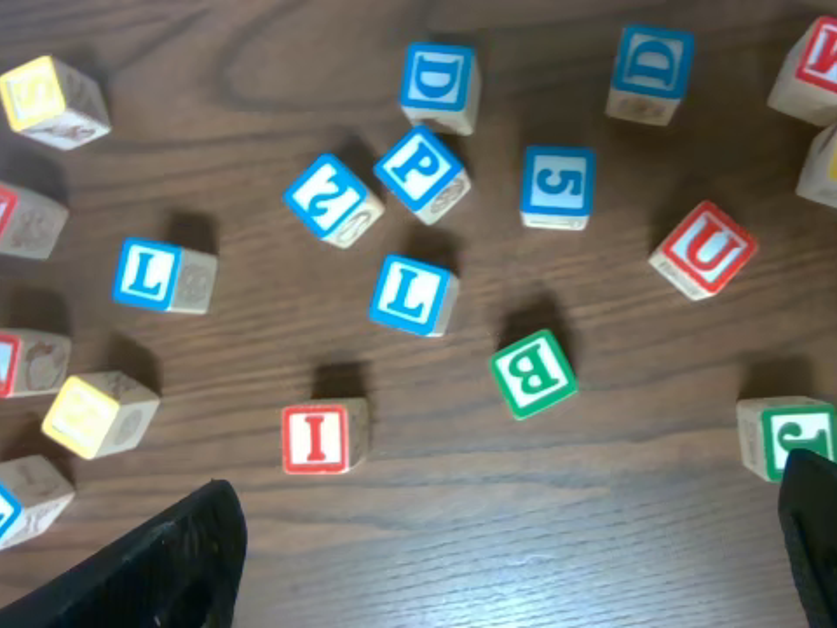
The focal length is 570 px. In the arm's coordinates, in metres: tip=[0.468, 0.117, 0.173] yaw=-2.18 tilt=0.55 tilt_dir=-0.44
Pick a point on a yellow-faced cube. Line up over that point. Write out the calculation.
Yellow-faced cube: at (105, 407)
Going straight down, the gripper lands at: (531, 425)
Offset right in the picture ≈ -0.197 m
Offset up in the picture ≈ 0.008 m
Picture right, in the arm's axes = (cos(yaw), sin(yaw)) = (cos(-2.18), sin(-2.18)) = (-0.572, -0.820)
Picture up, in the arm's axes = (-sin(yaw), cos(yaw)) = (0.820, -0.572)
Move = offset right × picture right + offset up × picture up = -0.197 × (-0.572, -0.820) + 0.008 × (0.820, -0.572) = (0.119, 0.157) m
Goal = tip + move = (0.468, 0.117) + (0.119, 0.157) = (0.587, 0.274) m
Distance to move = √(0.119² + 0.157²) = 0.197 m
Lined up before the move (within 0.02 m)? 0.197 ≥ 0.02, so no
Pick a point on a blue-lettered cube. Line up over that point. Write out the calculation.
Blue-lettered cube: at (656, 49)
Going straight down, the gripper lands at: (531, 425)
Offset right in the picture ≈ 0.056 m
Offset up in the picture ≈ 0.165 m
Picture right, in the arm's axes = (cos(yaw), sin(yaw)) = (cos(-2.18), sin(-2.18)) = (-0.572, -0.820)
Picture up, in the arm's axes = (-sin(yaw), cos(yaw)) = (0.820, -0.572)
Move = offset right × picture right + offset up × picture up = 0.056 × (-0.572, -0.820) + 0.165 × (0.820, -0.572) = (0.103, -0.140) m
Goal = tip + move = (0.468, 0.117) + (0.103, -0.140) = (0.571, -0.023) m
Distance to move = √(0.103² + (-0.140)²) = 0.174 m
Lined up before the move (within 0.02 m)? 0.174 ≥ 0.02, so no
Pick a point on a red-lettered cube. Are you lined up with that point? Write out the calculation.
Red-lettered cube: at (705, 252)
Going straight down, the gripper lands at: (531, 425)
Offset right in the picture ≈ 0.075 m
Offset up in the picture ≈ 0.076 m
Picture right, in the arm's axes = (cos(yaw), sin(yaw)) = (cos(-2.18), sin(-2.18)) = (-0.572, -0.820)
Picture up, in the arm's axes = (-sin(yaw), cos(yaw)) = (0.820, -0.572)
Move = offset right × picture right + offset up × picture up = 0.075 × (-0.572, -0.820) + 0.076 × (0.820, -0.572) = (0.019, -0.105) m
Goal = tip + move = (0.468, 0.117) + (0.019, -0.105) = (0.487, 0.012) m
Distance to move = √(0.019² + (-0.105)²) = 0.107 m
Lined up (within 0.02 m)? 0.107 ≥ 0.02, so no
